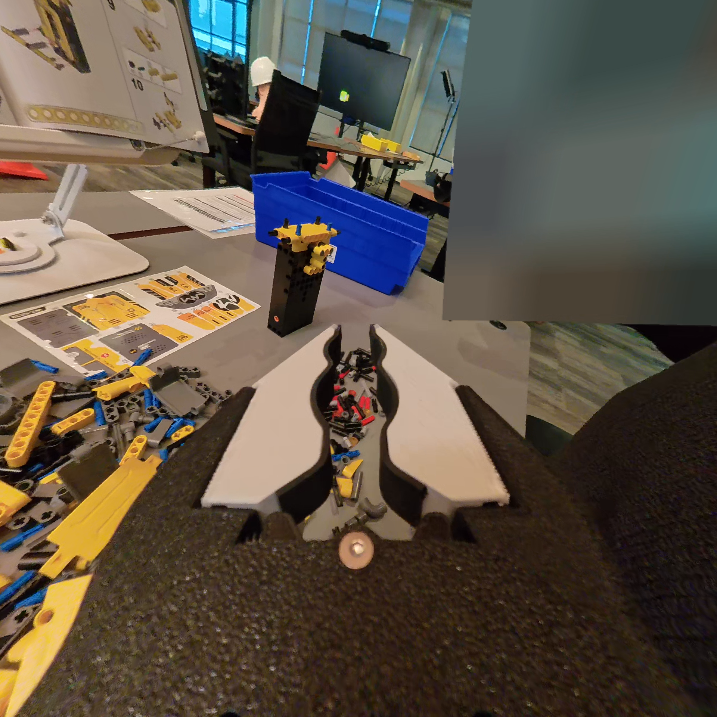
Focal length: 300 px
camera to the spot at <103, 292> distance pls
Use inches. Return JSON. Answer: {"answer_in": 12.8}
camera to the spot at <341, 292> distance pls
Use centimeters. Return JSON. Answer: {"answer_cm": 48.6}
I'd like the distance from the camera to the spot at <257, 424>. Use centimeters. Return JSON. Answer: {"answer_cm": 8.2}
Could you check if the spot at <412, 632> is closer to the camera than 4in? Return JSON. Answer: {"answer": true}
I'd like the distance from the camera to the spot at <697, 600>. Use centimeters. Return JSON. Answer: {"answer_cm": 15.0}
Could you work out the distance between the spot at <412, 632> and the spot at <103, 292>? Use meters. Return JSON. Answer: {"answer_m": 0.415}
